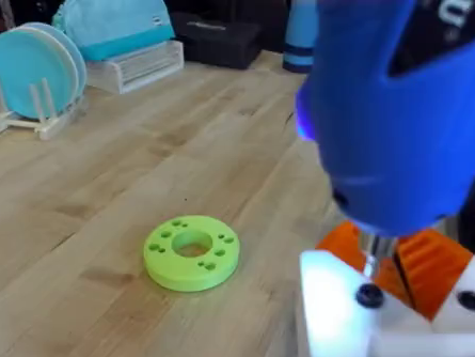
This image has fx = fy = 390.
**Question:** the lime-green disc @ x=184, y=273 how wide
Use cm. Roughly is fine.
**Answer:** about 9 centimetres

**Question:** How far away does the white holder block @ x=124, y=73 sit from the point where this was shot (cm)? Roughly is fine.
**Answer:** about 67 centimetres

